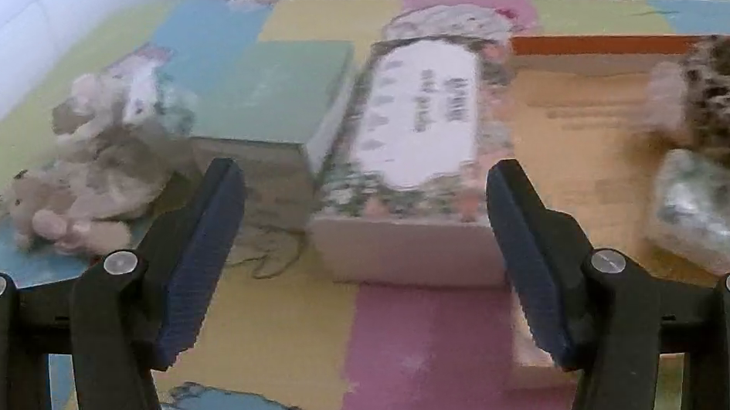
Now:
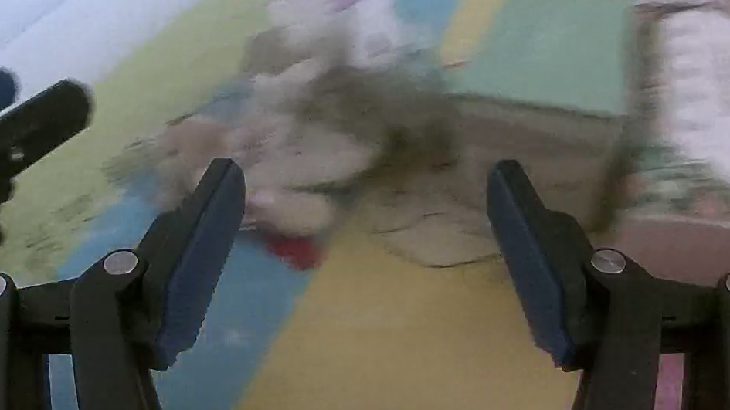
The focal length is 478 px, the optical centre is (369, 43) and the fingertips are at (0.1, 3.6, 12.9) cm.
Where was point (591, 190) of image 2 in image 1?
[306, 201]
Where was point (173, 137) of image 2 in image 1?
[17, 189]
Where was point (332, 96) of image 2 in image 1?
[119, 147]
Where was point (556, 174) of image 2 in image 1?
[273, 191]
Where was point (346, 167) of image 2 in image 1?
[134, 200]
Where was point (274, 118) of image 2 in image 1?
[71, 167]
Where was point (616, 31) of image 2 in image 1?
[331, 72]
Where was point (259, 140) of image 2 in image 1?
[71, 184]
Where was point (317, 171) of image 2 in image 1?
[113, 205]
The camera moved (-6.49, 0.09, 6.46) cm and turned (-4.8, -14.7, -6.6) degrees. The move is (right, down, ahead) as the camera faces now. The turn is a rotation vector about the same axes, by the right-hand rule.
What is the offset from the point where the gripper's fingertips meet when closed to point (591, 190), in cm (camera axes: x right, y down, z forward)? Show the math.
Same point in image 1: (306, 201)
Lens distortion: too large to triangulate
Estimated depth ≈ 16.3 cm
Right of the camera ≈ 8.5 cm
Down from the camera ≈ 5.6 cm
From the fingertips = (right, down, depth) - fingertips = (8.5, 5.6, 16.3) - (0.1, 3.6, 12.9) = (8.4, 2.0, 3.4) cm
Between the fingers? no
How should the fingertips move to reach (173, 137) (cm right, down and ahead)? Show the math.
Same point in image 1: (17, 189)
Lens distortion: too large to triangulate
Estimated depth ≈ 22.1 cm
Right of the camera ≈ -9.8 cm
Down from the camera ≈ 4.7 cm
From the fingertips = (right, down, depth) - fingertips = (-9.8, 4.7, 22.1) - (0.1, 3.6, 12.9) = (-9.9, 1.1, 9.2) cm
Between the fingers? no
